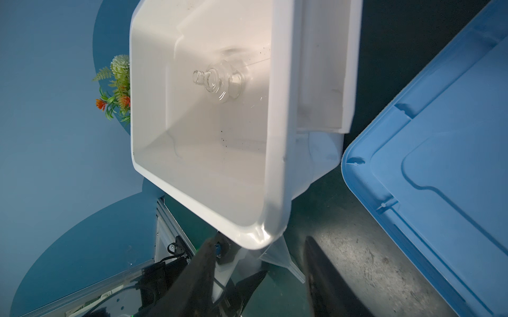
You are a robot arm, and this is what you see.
Tell me if the lid @ column 426, row 171 is further right than the fingers.

Yes.

How far do the fingertips need to slide left or right to match up with the white bin @ column 189, row 150? A rough figure will do. Tell me briefly.

5 inches left, roughly.

how far ahead along the gripper direction is the white bin @ column 189, row 150
A rough figure will do. Tell me briefly.

Around 10 inches to go.

Is the lid @ column 426, row 171 beyond where the jaws end up after a 6 inches advance along their pointing direction?

No.

